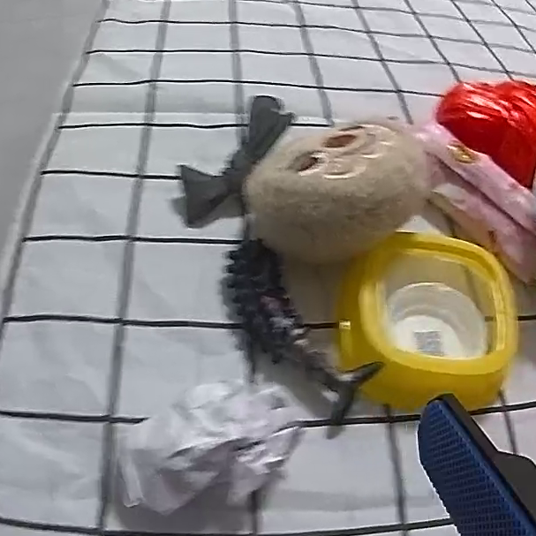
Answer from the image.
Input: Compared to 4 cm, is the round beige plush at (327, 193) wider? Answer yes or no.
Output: yes
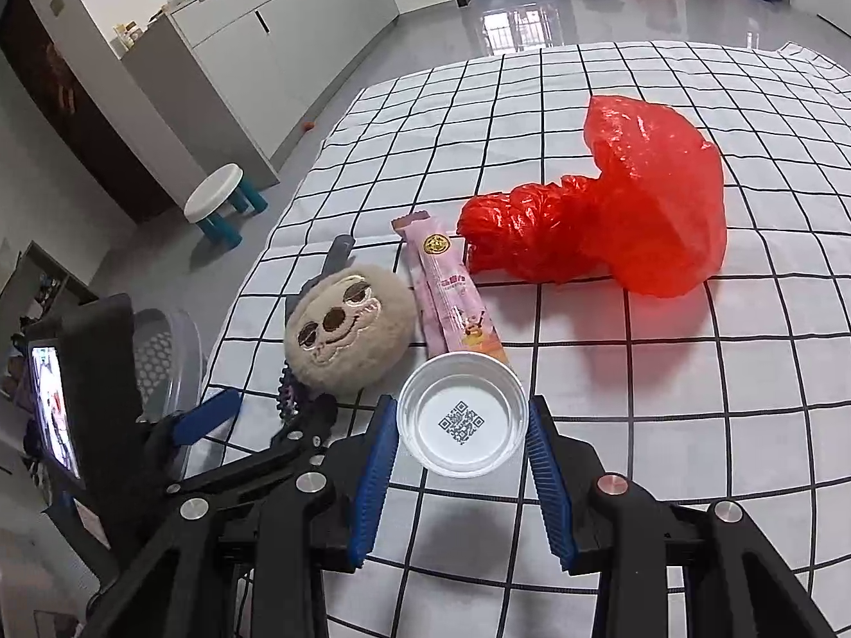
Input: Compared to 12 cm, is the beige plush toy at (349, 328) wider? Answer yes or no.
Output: no
